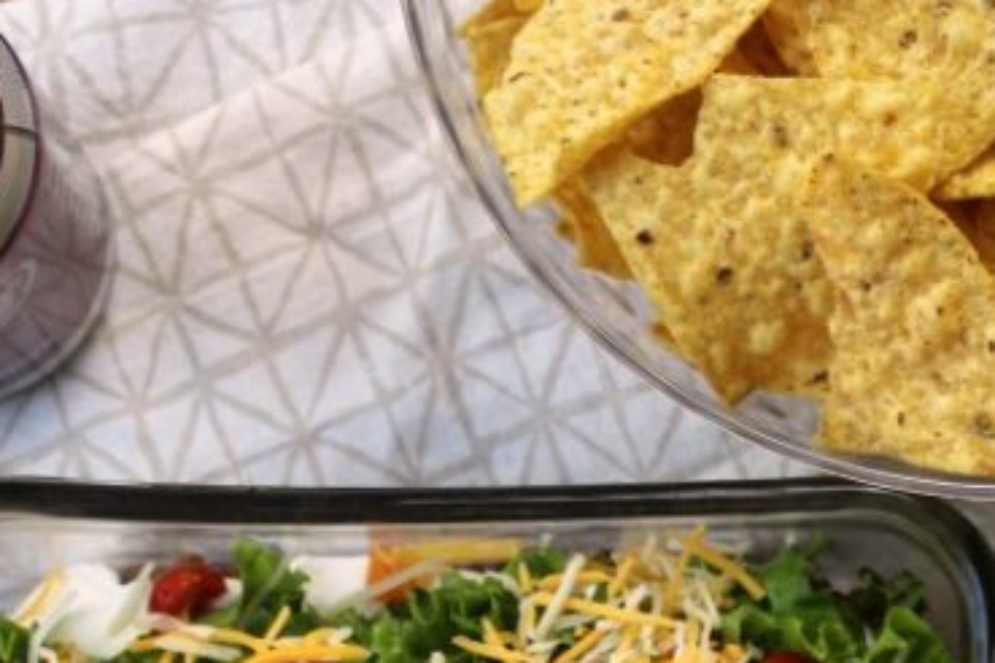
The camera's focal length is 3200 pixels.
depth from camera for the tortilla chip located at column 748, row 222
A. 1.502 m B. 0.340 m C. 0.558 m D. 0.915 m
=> C.
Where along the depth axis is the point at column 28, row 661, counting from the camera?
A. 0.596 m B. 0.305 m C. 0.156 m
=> A.
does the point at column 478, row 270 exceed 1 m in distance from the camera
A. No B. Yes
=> A.
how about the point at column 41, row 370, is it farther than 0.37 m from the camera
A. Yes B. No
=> A.
